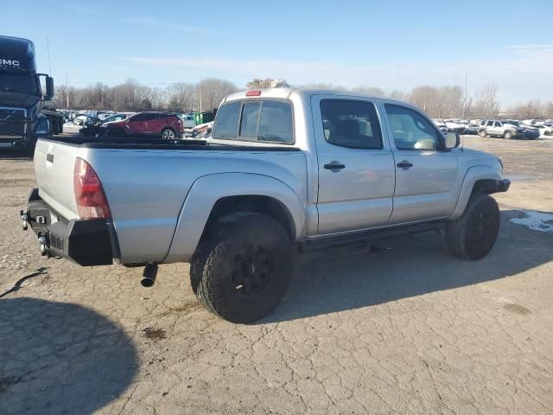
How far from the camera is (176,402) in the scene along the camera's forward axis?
2611mm

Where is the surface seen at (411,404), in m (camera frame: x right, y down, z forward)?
(0.84, 1.23, 2.68)

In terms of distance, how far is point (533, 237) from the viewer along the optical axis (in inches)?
262

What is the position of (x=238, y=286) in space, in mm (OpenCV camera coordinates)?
(-312, 657, 3559)

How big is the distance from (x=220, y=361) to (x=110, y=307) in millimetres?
1331

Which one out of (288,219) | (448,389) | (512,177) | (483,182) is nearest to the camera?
(448,389)

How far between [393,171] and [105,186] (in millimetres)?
2843

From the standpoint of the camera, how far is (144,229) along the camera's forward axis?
3.07 meters

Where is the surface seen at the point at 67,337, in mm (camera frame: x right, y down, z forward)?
(-1598, 996, 3281)

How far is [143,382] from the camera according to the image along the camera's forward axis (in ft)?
9.12

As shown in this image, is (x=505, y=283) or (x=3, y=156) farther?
(x=3, y=156)

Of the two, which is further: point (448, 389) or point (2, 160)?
point (2, 160)

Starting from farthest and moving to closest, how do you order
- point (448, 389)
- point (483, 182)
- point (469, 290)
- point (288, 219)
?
point (483, 182)
point (469, 290)
point (288, 219)
point (448, 389)

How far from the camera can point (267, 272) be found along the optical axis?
12.1 ft

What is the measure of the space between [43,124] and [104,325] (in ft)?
41.4

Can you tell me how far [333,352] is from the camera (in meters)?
3.24

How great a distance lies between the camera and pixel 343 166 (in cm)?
402

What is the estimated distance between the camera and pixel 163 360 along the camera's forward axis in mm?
3051

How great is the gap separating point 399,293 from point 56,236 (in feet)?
10.5

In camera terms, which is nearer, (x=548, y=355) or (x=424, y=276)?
(x=548, y=355)

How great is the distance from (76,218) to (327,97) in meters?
2.50

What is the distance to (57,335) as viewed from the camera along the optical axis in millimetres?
3311

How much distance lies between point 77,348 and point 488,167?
5.05 metres
